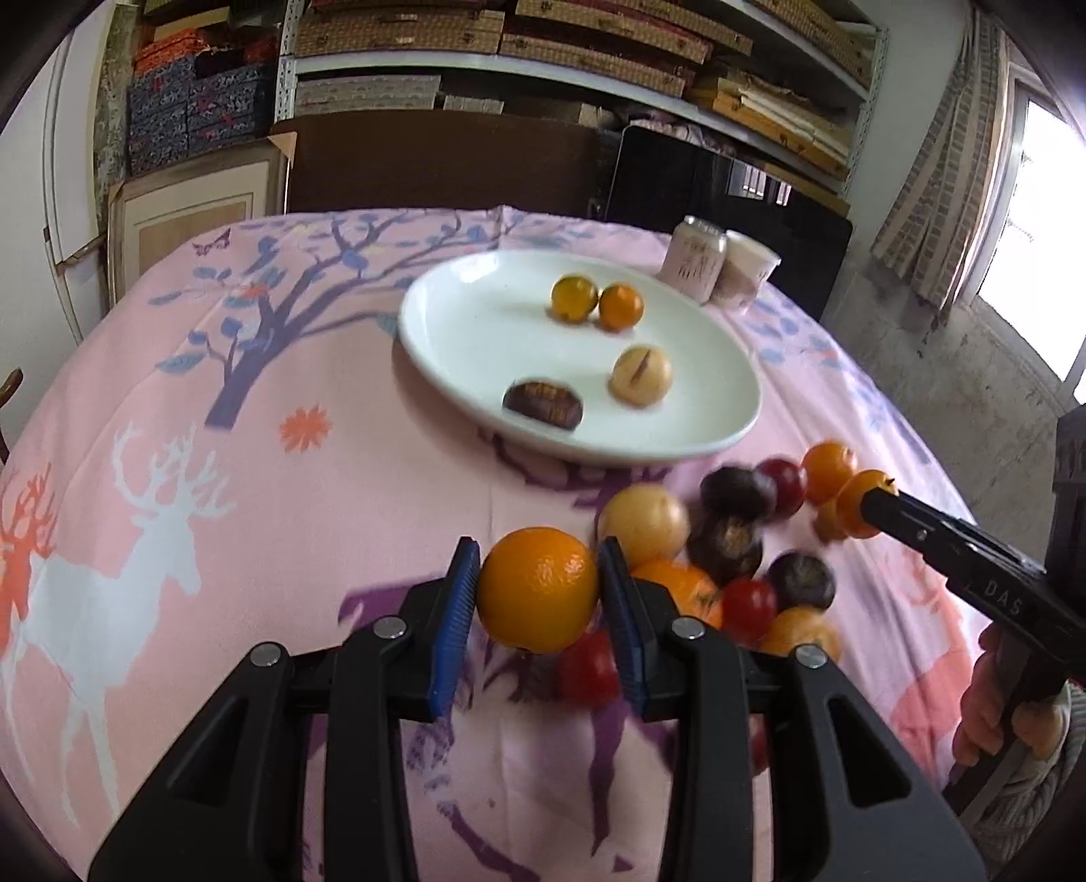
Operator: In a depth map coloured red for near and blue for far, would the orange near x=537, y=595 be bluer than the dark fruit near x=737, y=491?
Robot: No.
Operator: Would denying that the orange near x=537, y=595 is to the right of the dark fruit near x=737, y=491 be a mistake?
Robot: No.
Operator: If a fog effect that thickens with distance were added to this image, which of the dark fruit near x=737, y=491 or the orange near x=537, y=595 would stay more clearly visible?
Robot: The orange.
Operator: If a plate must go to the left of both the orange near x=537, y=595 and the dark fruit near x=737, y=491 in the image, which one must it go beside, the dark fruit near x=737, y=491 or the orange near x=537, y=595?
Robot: The orange.
